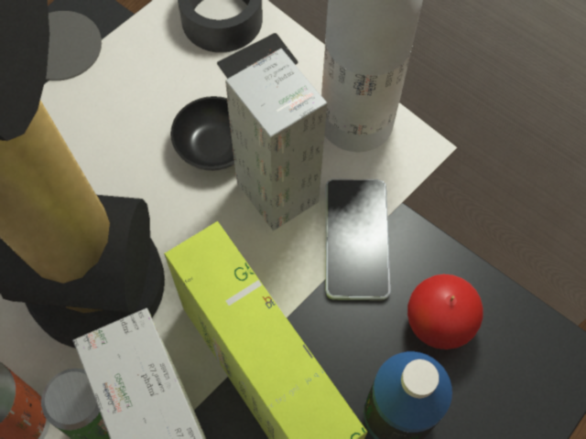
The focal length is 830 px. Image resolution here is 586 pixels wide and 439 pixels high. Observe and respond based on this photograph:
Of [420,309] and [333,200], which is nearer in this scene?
[420,309]

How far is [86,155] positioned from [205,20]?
0.210m

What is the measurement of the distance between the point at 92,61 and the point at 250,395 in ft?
1.566

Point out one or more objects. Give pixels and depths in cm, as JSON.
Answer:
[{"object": "can", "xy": [73, 406], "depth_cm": 70.7}, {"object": "phone", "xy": [356, 240], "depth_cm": 91.0}]

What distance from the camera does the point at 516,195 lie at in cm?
144.2

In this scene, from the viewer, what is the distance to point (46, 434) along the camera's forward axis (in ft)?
2.716

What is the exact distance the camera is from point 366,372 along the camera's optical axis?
2.815 ft

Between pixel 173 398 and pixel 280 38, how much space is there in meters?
0.548

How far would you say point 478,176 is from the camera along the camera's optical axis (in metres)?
1.481

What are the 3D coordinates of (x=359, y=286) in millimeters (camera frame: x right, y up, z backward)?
(71, -72, -887)

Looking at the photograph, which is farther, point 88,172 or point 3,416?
point 88,172

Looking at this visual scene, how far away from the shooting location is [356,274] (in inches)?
35.15

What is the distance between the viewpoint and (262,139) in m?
0.760

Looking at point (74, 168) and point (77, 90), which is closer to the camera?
point (74, 168)

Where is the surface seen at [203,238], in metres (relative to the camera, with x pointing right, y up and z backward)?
(-0.080, -0.017, -0.749)

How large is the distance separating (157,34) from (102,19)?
0.245 feet

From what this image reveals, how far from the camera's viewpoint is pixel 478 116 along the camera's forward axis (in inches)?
52.94

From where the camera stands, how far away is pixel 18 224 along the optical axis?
61.4 cm
